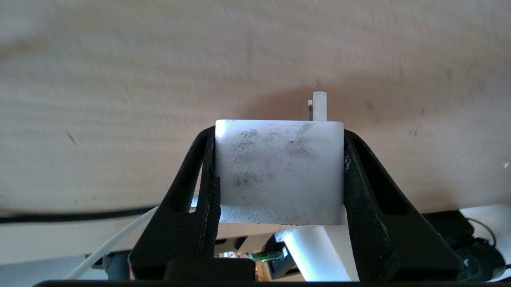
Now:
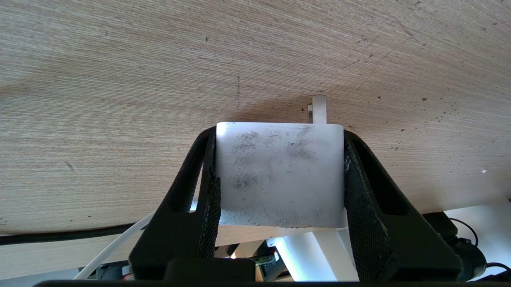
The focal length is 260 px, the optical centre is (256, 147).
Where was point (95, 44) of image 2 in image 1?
out of view
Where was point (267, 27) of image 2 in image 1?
out of view
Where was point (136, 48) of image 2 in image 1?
out of view
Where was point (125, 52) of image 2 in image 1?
out of view
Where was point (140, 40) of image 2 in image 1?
out of view
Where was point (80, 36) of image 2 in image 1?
out of view
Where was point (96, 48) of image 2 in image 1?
out of view
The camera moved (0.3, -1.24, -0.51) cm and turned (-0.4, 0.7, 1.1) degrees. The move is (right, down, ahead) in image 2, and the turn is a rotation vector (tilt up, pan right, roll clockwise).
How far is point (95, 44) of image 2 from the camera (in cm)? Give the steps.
Same point in image 1: out of view, so can't triangulate
Depth by eye ≈ 8.0 cm
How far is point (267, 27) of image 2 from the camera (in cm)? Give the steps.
Same point in image 1: out of view, so can't triangulate
Depth by eye ≈ 9.1 cm
